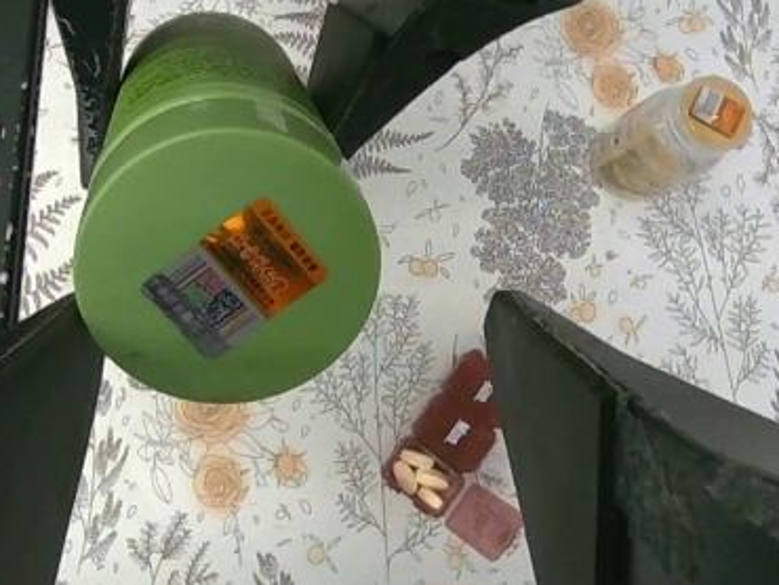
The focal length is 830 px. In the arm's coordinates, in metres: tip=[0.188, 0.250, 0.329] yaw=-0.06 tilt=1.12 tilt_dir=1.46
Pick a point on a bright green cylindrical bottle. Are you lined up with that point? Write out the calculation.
Bright green cylindrical bottle: pixel (228, 243)
Where the gripper would land if lowered vertically: (289, 316)
Gap right in the picture ≈ -0.011 m
Gap up in the picture ≈ 0.009 m
Picture right, in the arm's axes = (cos(yaw), sin(yaw)) = (cos(-0.06), sin(-0.06)) = (0.998, -0.060)
Picture up, in the arm's axes = (-sin(yaw), cos(yaw)) = (0.060, 0.998)
Move = gap right × picture right + gap up × picture up = -0.011 × (0.998, -0.060) + 0.009 × (0.060, 0.998) = (-0.010, 0.010) m
Target = tip + move = (0.188, 0.250) + (-0.010, 0.010) = (0.178, 0.260) m
Length of the move = √((-0.010)² + 0.010²) = 0.014 m
Lined up (within 0.02 m)? 0.014 < 0.02, so yes
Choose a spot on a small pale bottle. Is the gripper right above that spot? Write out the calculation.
Small pale bottle: pixel (685, 127)
Where the gripper would land if lowered vertically: (289, 316)
Gap right in the picture ≈ 0.215 m
Gap up in the picture ≈ 0.120 m
Picture right, in the arm's axes = (cos(yaw), sin(yaw)) = (cos(-0.06), sin(-0.06)) = (0.998, -0.060)
Picture up, in the arm's axes = (-sin(yaw), cos(yaw)) = (0.060, 0.998)
Move = gap right × picture right + gap up × picture up = 0.215 × (0.998, -0.060) + 0.120 × (0.060, 0.998) = (0.222, 0.107) m
Target = tip + move = (0.188, 0.250) + (0.222, 0.107) = (0.410, 0.357) m
Length of the move = √(0.222² + 0.107²) = 0.246 m
Lined up (within 0.02 m)? 0.246 ≥ 0.02, so no
